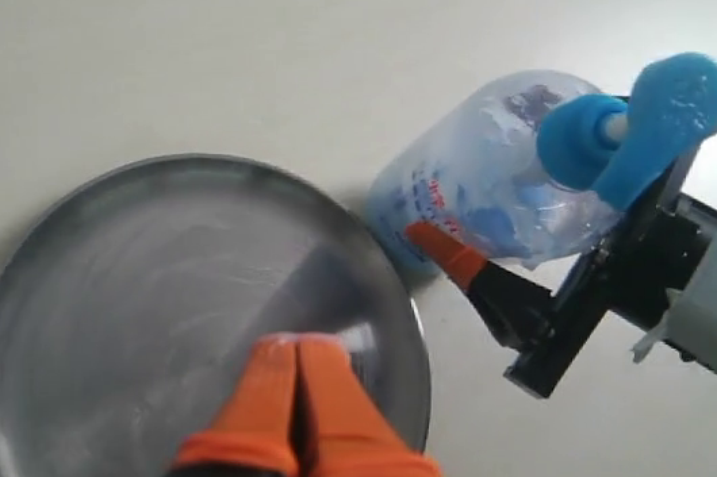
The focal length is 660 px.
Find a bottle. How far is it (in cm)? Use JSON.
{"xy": [536, 164], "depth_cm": 27.8}
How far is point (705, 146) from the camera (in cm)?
59.4
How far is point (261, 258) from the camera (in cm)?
42.0
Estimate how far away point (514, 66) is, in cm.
56.2
